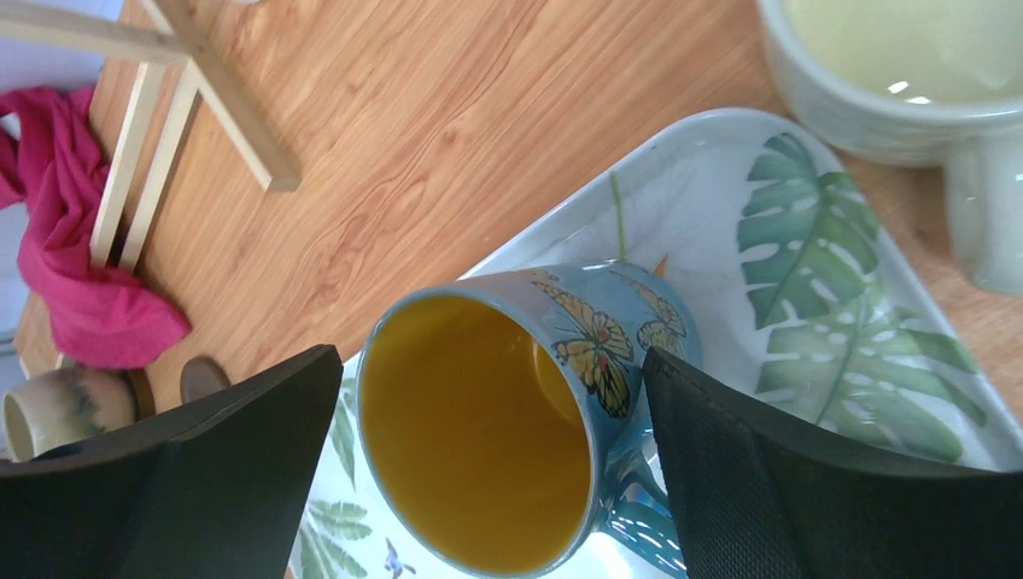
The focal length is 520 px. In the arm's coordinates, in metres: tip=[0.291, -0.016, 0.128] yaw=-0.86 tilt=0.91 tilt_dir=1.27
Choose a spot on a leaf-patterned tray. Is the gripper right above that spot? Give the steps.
Leaf-patterned tray: at (734, 199)
Going straight down, the gripper lands at: (627, 304)
Error right in the image ≈ 0.044 m
Error up in the image ≈ 0.047 m
Image right, in the arm's axes = (cos(yaw), sin(yaw)) = (cos(-0.86), sin(-0.86)) = (0.652, -0.758)
Image up, in the arm's axes = (-sin(yaw), cos(yaw)) = (0.758, 0.652)
Move = error right × image right + error up × image up = 0.044 × (0.652, -0.758) + 0.047 × (0.758, 0.652) = (0.064, -0.003) m
New position = tip + move = (0.291, -0.016) + (0.064, -0.003) = (0.355, -0.019) m
Length of the move = √(0.064² + (-0.003)²) = 0.064 m
Lined up (within 0.02 m)? 0.064 ≥ 0.02, so no
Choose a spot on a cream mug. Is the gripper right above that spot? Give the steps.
Cream mug: at (960, 138)
Going straight down, the gripper lands at: (627, 304)
Error right in the image ≈ 0.103 m
Error up in the image ≈ 0.057 m
Image right, in the arm's axes = (cos(yaw), sin(yaw)) = (cos(-0.86), sin(-0.86)) = (0.652, -0.758)
Image up, in the arm's axes = (-sin(yaw), cos(yaw)) = (0.758, 0.652)
Move = error right × image right + error up × image up = 0.103 × (0.652, -0.758) + 0.057 × (0.758, 0.652) = (0.110, -0.041) m
New position = tip + move = (0.291, -0.016) + (0.110, -0.041) = (0.401, -0.057) m
Length of the move = √(0.110² + (-0.041)²) = 0.117 m
Lined up (within 0.02 m)? 0.117 ≥ 0.02, so no
